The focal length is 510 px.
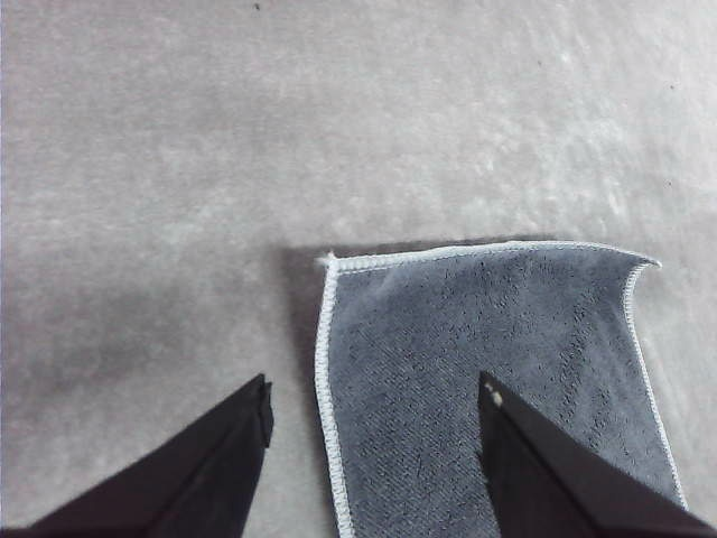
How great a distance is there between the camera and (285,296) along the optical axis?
215mm

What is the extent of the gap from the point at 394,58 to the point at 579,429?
240mm

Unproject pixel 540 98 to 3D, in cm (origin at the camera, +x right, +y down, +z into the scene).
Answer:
(12.3, -12.5, 37.7)

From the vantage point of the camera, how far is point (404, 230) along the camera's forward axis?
0.265m

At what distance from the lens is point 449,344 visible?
0.259 metres

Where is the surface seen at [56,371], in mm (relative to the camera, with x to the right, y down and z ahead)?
(-101, 33, 163)

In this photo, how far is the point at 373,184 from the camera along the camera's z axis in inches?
10.29

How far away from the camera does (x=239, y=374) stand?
0.195m

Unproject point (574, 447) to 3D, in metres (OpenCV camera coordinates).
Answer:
(0.036, 0.032, 0.091)

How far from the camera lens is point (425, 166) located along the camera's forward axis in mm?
287

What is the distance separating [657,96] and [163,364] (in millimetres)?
516

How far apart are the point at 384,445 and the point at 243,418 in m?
0.134

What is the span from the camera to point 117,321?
0.580 feet

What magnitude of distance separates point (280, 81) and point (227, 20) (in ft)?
0.115

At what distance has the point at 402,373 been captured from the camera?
0.238 meters

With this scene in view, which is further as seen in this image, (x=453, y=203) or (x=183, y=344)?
(x=453, y=203)

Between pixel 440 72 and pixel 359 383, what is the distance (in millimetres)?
203

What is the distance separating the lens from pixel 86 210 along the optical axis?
0.181 meters

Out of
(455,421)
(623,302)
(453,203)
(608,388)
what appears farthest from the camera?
(623,302)

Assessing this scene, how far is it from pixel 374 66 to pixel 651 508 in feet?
0.860

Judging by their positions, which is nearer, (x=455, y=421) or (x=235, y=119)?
(x=235, y=119)

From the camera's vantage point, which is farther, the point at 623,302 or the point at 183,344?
the point at 623,302

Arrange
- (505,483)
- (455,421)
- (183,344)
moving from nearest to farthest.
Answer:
(505,483), (183,344), (455,421)
